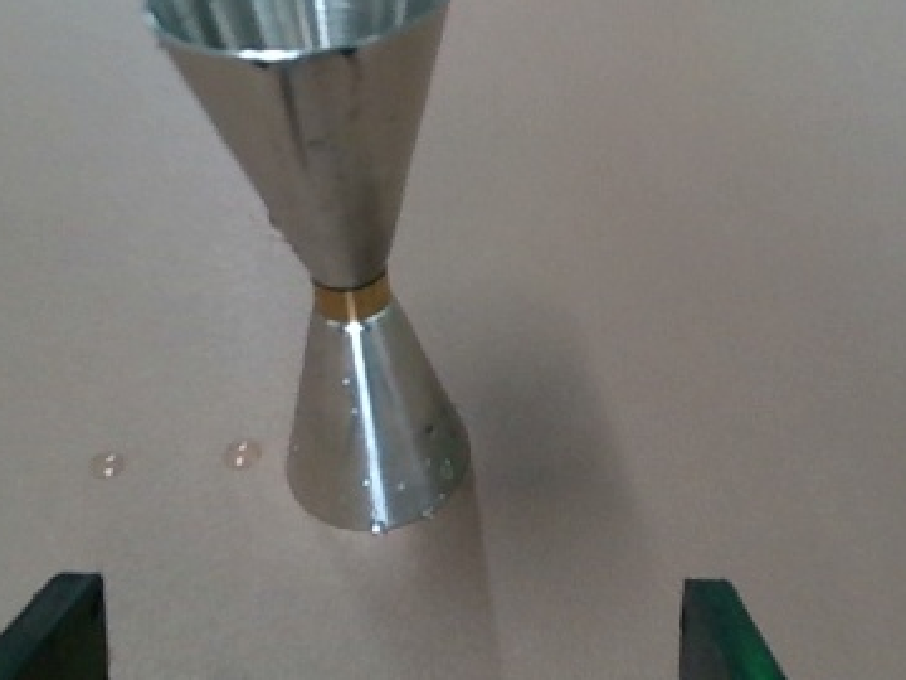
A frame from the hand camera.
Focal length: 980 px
For alignment with the jigger seen at [303, 26], would you move the gripper left or right? -> My answer: left.
camera image wise should i go up or down to be aiming at the jigger seen at [303, 26] -> Shift up.
